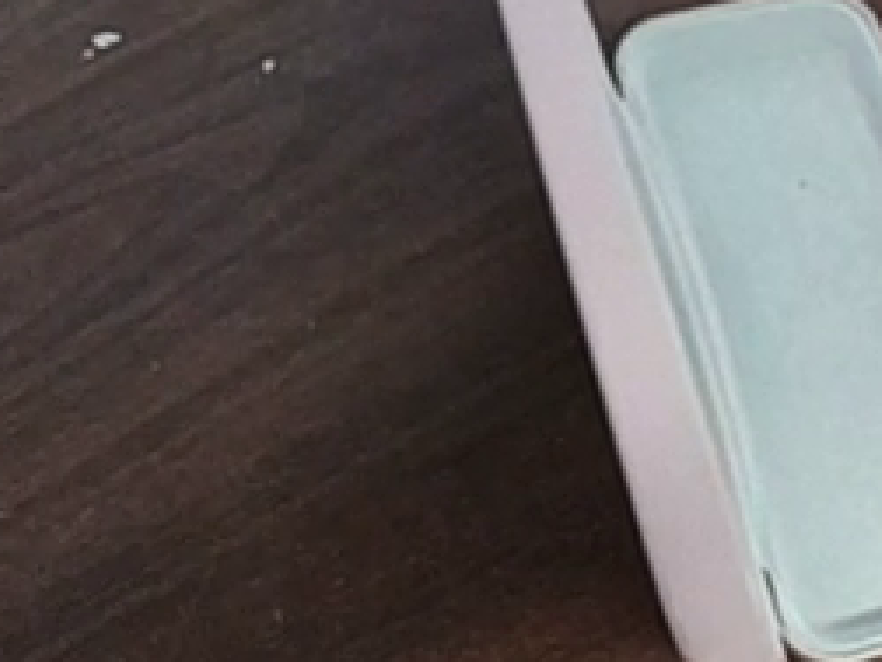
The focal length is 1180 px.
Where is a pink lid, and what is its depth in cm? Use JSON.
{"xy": [708, 572], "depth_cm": 17.1}
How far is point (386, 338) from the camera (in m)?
0.28
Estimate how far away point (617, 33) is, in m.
0.31
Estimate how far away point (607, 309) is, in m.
0.19
